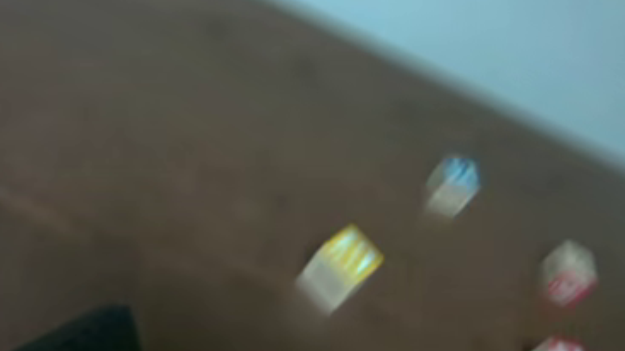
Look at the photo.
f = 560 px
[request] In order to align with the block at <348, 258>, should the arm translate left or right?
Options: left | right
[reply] left
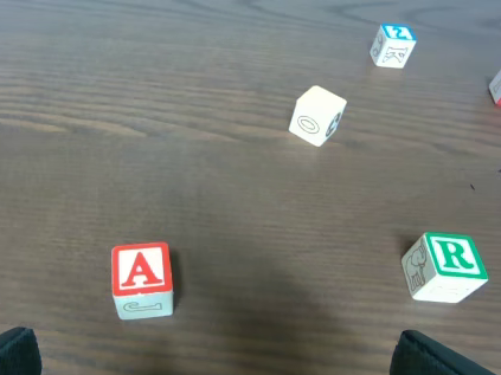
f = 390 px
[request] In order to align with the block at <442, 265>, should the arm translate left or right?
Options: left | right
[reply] right
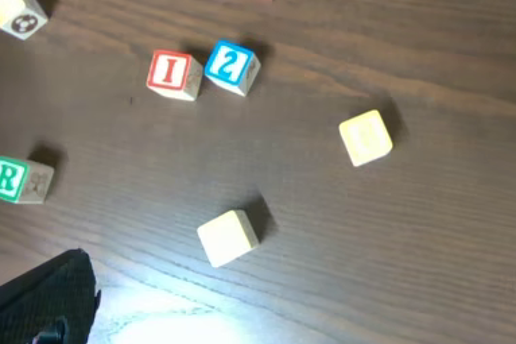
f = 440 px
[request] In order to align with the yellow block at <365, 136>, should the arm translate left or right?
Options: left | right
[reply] right
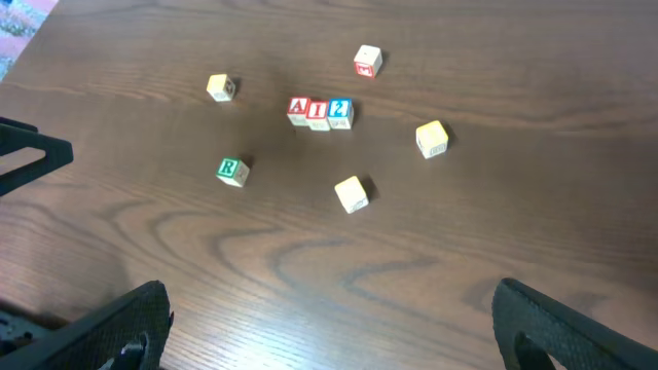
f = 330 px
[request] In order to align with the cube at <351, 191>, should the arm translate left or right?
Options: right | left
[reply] right
